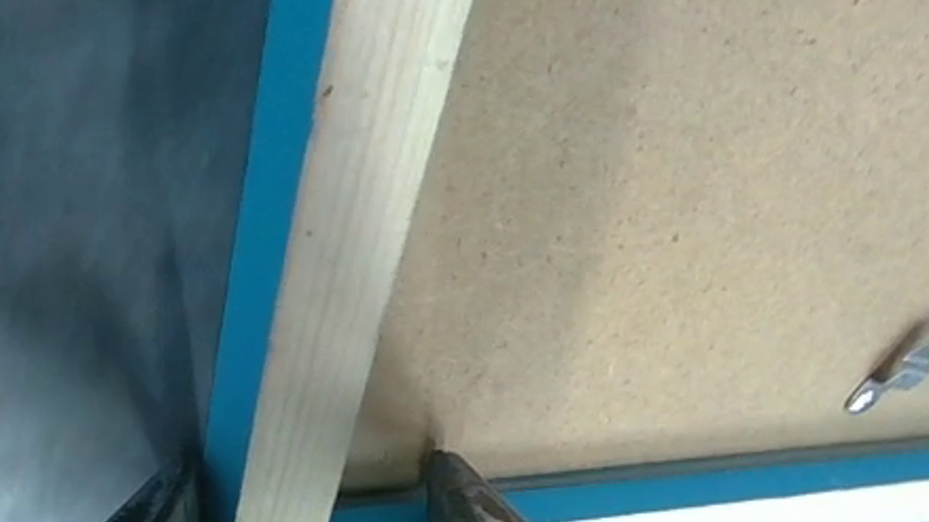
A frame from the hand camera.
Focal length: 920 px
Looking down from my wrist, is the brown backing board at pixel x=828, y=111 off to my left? no
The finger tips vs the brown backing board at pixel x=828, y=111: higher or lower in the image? lower
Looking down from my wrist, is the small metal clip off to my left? no
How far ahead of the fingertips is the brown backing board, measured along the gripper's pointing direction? 36 millimetres
